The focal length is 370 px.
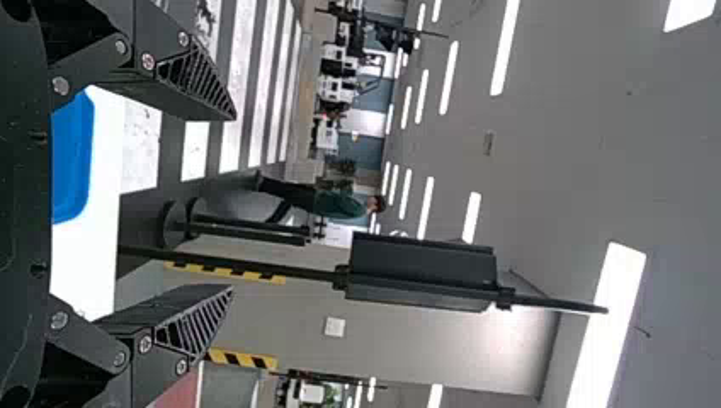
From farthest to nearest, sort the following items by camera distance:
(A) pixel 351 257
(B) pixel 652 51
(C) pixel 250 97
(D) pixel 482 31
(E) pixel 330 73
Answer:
(E) pixel 330 73 → (D) pixel 482 31 → (C) pixel 250 97 → (B) pixel 652 51 → (A) pixel 351 257

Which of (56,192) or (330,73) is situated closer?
(56,192)

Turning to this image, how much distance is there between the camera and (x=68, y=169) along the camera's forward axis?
35.5cm

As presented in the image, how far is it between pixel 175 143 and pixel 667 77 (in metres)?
2.773

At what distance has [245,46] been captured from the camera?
3289 mm

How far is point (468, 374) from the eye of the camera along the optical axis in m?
2.485

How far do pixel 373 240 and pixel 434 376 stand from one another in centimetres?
131.3

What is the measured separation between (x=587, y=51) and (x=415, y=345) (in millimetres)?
2379

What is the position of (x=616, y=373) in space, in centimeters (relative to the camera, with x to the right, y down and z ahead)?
(135.0, 90.9, 192.8)

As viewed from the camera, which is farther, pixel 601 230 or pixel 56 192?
pixel 601 230

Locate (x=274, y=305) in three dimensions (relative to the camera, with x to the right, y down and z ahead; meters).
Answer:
(-0.561, 0.670, 2.380)

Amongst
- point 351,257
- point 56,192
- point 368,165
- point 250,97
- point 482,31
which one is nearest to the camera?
point 56,192

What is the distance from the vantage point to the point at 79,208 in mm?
363

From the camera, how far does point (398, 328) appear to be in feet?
7.969

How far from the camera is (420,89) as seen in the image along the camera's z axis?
8153mm

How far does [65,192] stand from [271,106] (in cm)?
444.6

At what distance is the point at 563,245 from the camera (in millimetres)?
2565

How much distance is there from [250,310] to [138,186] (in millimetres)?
1019

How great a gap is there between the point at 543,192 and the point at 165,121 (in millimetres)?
2716

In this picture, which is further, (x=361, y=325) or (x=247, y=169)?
(x=247, y=169)

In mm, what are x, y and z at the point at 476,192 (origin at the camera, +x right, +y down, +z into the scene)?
(1337, -104, 4253)

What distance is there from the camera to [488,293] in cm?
166.6

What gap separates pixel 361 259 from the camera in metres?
1.706
